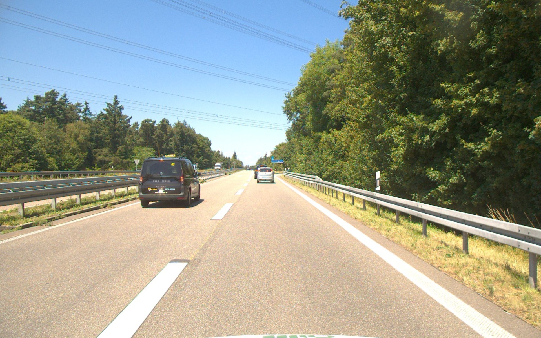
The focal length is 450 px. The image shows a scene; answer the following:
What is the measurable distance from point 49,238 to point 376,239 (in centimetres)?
718

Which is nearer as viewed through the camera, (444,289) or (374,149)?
(444,289)

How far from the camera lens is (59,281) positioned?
20.2ft

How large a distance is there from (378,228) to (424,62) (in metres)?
5.53

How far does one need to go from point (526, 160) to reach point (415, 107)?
5178mm

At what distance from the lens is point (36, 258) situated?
7762mm

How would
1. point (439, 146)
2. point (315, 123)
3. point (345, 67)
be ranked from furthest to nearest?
point (315, 123)
point (345, 67)
point (439, 146)

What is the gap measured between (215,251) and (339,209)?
31.4ft

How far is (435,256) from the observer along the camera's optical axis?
8050 millimetres

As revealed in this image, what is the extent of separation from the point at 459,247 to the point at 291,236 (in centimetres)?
364

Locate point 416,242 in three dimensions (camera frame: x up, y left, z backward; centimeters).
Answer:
(-147, -289, -926)

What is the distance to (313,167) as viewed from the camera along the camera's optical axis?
44.9m

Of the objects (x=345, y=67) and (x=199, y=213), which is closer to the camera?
(x=199, y=213)

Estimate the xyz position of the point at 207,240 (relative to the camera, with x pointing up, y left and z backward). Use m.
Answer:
(-1.52, 1.44, -9.72)

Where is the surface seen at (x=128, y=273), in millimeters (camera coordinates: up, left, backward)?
(-1491, 2147, -6660)

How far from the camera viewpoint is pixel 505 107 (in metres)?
9.20

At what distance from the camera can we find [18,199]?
12.0 m

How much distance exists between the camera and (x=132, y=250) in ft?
27.8

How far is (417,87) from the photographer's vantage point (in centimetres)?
1465

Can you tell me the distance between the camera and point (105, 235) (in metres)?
10.5

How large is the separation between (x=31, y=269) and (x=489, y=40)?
9.74m

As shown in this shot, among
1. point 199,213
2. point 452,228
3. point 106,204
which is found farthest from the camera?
point 106,204

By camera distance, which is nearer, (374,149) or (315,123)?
(374,149)
